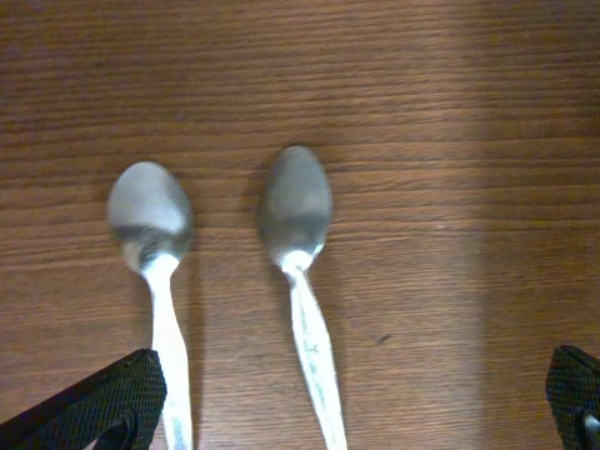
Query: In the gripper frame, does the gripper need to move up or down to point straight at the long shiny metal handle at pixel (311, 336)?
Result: down
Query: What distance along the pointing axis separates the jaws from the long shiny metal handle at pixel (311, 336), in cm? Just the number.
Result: 4.8
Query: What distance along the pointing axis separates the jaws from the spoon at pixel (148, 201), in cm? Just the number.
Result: 6.3
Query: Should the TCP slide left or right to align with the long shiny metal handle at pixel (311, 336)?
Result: left
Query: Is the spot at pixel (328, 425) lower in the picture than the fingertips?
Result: yes
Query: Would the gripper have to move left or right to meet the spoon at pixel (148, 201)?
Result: left
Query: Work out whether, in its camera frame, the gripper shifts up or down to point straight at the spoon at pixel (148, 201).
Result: up
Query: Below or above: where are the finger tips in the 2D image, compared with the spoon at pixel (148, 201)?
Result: below
